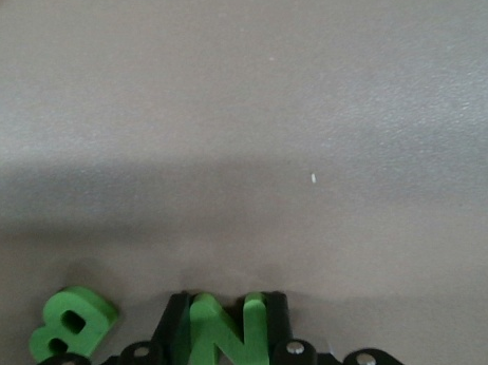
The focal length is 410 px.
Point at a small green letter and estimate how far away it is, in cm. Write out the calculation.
Location: (79, 318)
Opposite edges: (43, 310), (96, 347)
Apparent span = √((96 − 43)² + (347 − 310)²) = 65 px
True span ≈ 2.5 cm
Distance from the camera = focal length × true span / apparent span = 410 × 2.5 / 65 = 15.8 cm
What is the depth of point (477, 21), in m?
0.152
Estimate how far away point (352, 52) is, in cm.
15.4
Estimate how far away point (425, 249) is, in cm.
15.4
